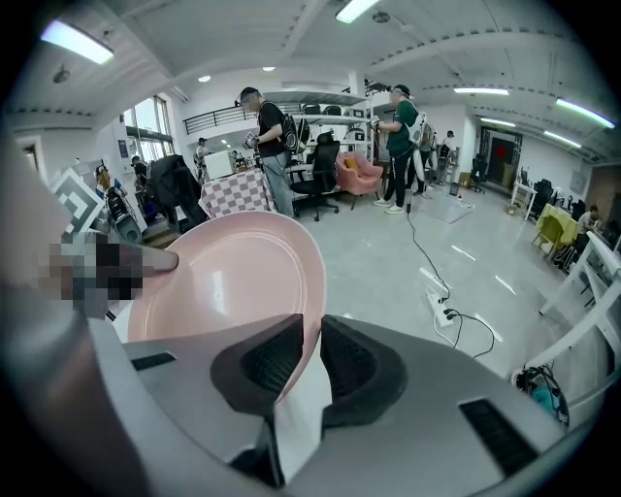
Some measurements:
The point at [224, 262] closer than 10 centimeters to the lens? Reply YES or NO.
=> NO
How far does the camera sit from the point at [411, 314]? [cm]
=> Roughly 75.1 centimeters from the viewpoint.
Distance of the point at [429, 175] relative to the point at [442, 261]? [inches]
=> About 156.9 inches, straight-line.
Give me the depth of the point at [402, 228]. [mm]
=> Maybe 1553 millimeters.
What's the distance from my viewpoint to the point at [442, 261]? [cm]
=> About 105.2 centimeters.
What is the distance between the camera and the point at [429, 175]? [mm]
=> It's roughly 3472 millimeters from the lens.
